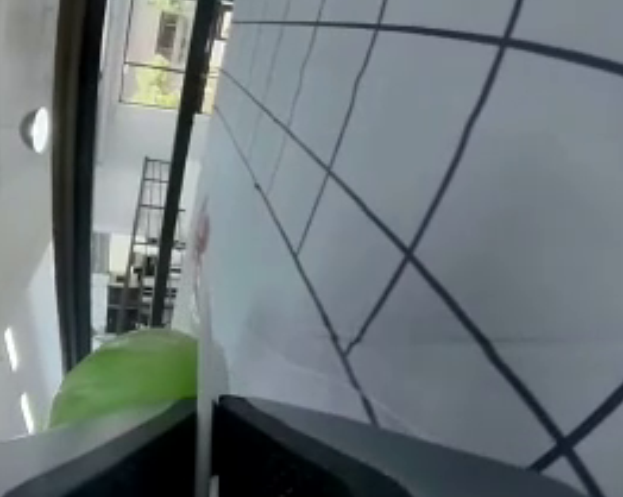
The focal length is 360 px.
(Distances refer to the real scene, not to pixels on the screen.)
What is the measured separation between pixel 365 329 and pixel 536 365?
69 mm

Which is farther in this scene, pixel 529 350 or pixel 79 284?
pixel 79 284

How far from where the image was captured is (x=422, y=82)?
0.121 meters

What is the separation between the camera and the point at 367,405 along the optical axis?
132 millimetres

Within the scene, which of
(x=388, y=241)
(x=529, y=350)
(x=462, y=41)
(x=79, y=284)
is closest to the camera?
(x=529, y=350)

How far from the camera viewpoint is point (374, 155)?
0.476 feet

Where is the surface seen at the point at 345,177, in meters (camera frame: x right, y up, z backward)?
(0.016, 0.032, -0.163)

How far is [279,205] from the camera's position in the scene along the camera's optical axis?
23.1cm

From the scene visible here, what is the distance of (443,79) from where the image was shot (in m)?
0.111

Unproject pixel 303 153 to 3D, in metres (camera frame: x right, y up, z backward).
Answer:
(-0.004, 0.055, -0.206)

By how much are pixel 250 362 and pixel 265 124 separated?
7.03 inches

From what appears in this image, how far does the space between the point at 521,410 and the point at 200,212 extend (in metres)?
0.473

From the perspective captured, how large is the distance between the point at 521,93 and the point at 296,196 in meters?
0.140

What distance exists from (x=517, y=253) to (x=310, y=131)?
0.460 ft

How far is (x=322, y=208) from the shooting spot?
181mm

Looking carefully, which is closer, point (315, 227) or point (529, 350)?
point (529, 350)

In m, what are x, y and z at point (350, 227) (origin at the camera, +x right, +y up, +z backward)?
(0.017, 0.009, -0.157)

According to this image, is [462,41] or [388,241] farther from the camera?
[388,241]

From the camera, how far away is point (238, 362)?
0.269 m

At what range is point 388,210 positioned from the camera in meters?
0.135

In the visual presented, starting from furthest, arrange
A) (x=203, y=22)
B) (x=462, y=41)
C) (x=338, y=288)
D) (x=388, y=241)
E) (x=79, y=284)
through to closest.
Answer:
(x=79, y=284) → (x=203, y=22) → (x=338, y=288) → (x=388, y=241) → (x=462, y=41)

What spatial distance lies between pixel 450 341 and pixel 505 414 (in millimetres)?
26

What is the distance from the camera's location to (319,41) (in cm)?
19.4
